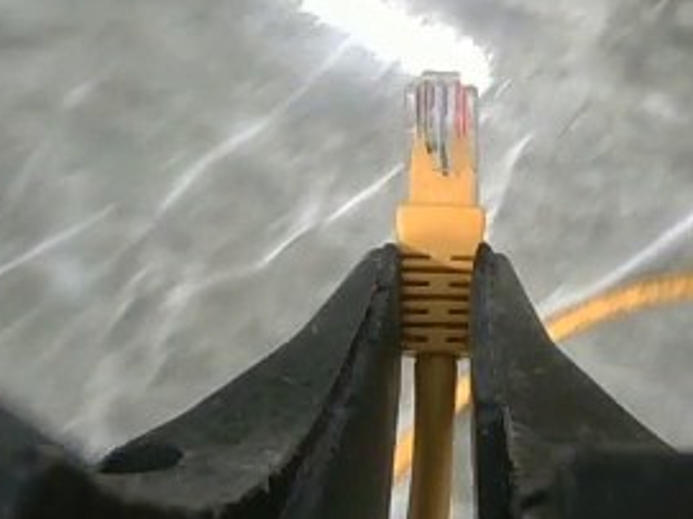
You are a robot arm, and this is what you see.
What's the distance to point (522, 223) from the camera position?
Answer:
23.6 cm.
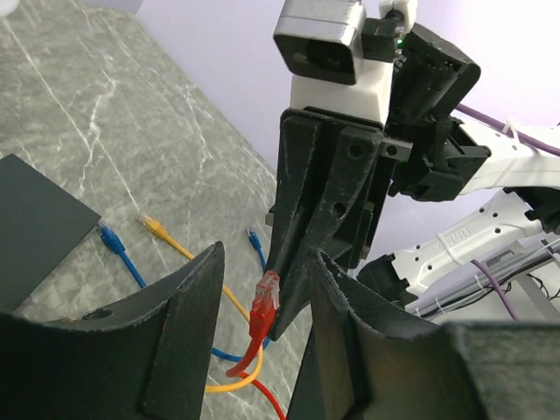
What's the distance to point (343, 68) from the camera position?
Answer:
17.4 cm.
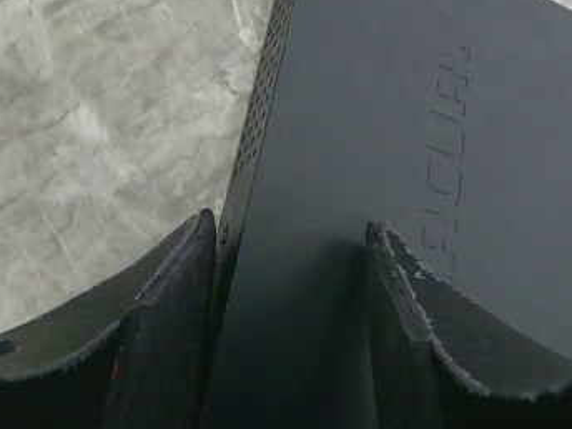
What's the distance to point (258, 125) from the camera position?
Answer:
16.0 cm.
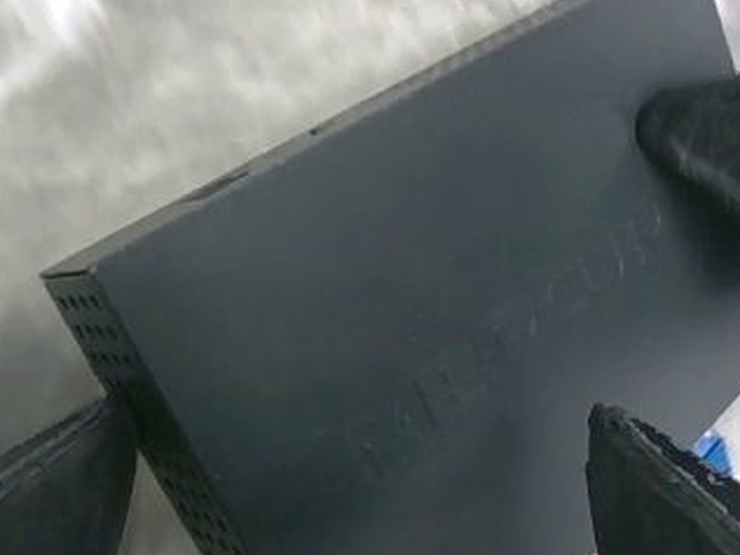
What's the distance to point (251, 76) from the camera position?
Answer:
17.1 cm.
